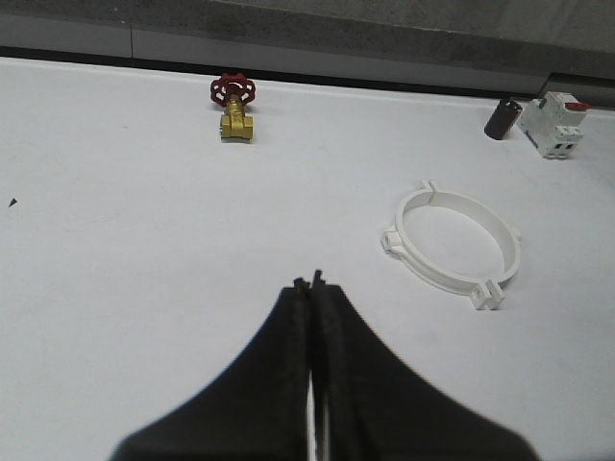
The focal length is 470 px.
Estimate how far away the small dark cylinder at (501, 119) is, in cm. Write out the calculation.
Actual span ~ 5.3 cm
Edge pixels: (491, 138), (513, 101)
Apparent span = sqrt((513 - 491)**2 + (138 - 101)**2) = 43 px
Depth = focal length * actual span / apparent span = 470 * 5.3 / 43 = 57.9 cm
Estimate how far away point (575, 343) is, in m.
0.421
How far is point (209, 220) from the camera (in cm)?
43.6
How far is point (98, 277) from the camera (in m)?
0.373
